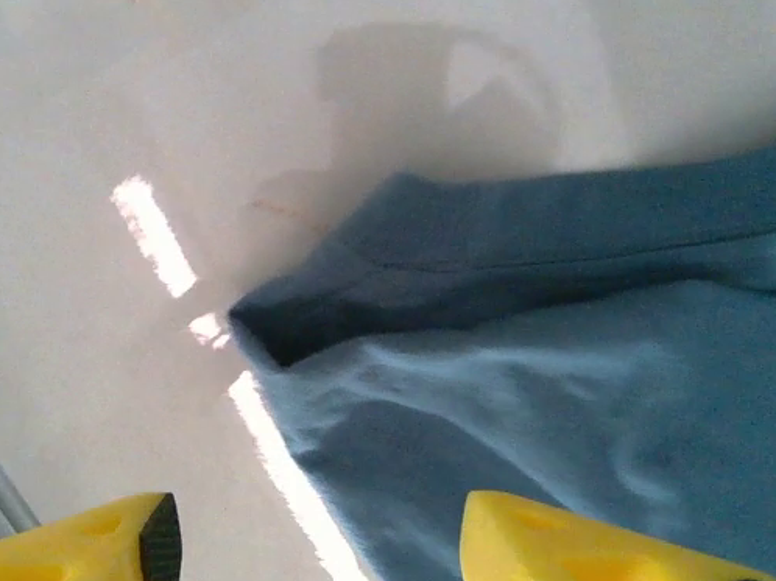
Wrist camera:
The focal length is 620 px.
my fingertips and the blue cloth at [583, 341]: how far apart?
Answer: About 76 mm
